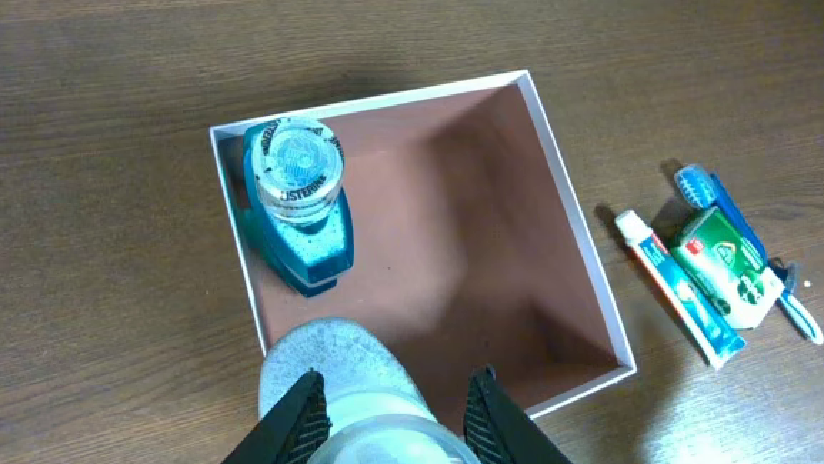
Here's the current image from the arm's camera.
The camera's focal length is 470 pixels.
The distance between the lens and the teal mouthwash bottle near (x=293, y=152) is 15.9 centimeters.
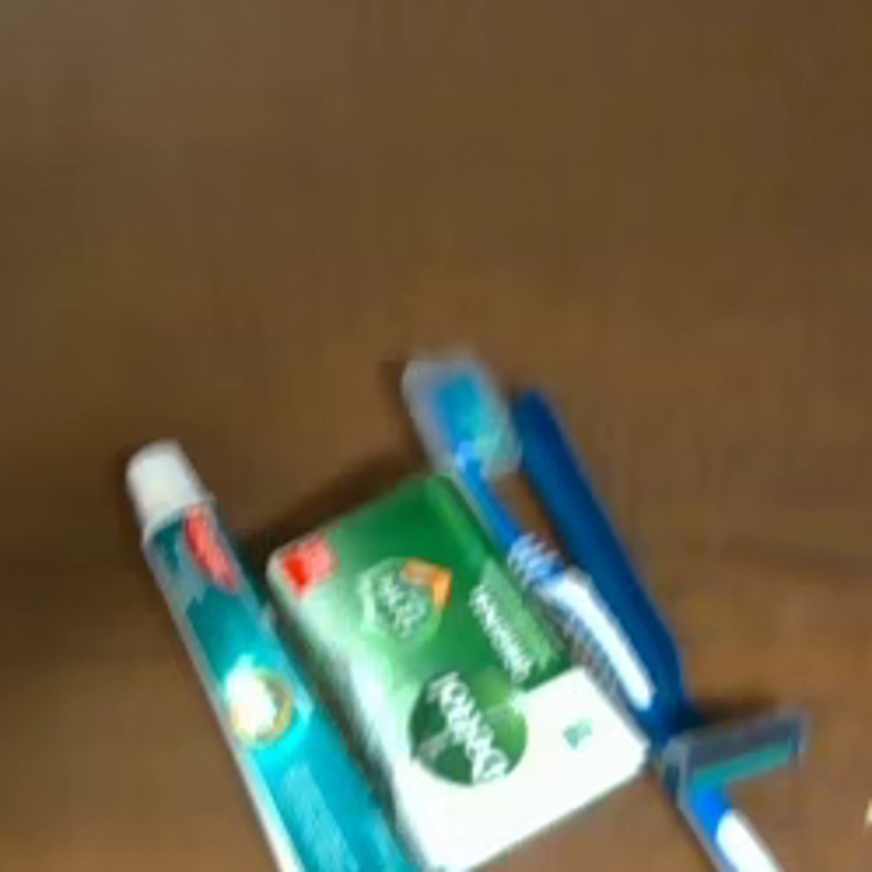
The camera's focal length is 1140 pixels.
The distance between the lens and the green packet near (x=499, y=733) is 25.6 centimeters.
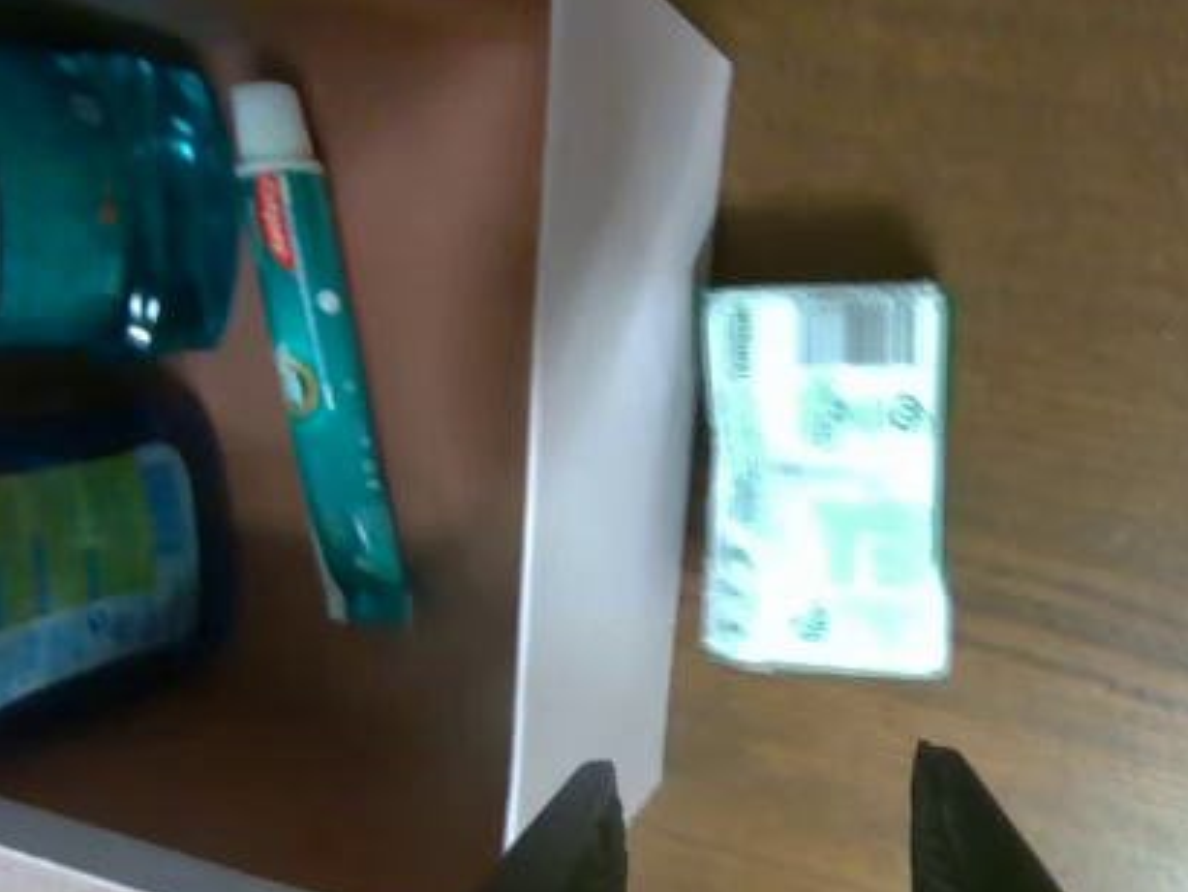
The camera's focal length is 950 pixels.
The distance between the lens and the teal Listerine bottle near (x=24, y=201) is 20.9 centimeters.
